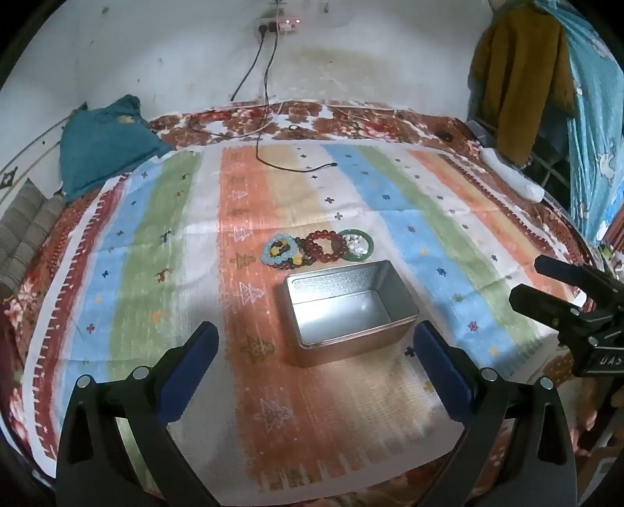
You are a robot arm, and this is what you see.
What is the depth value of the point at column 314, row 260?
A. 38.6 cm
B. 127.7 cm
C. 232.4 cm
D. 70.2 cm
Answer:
A
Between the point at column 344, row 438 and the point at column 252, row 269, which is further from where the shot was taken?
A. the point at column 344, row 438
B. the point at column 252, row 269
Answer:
B
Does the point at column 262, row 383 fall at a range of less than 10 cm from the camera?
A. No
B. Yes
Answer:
A
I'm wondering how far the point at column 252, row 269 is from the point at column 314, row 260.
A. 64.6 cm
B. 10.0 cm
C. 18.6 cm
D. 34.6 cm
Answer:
B
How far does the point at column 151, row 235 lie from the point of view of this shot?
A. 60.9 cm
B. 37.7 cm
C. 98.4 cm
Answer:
B
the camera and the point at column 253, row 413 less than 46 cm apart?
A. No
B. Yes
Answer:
B
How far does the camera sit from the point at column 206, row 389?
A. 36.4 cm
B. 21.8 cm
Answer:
B
